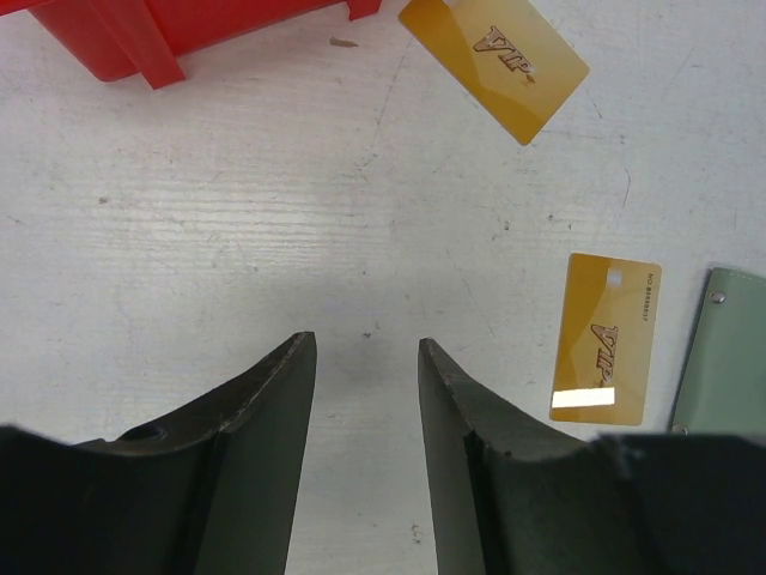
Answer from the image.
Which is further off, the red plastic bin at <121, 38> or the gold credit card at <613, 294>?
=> the gold credit card
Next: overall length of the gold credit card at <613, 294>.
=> 0.084 meters
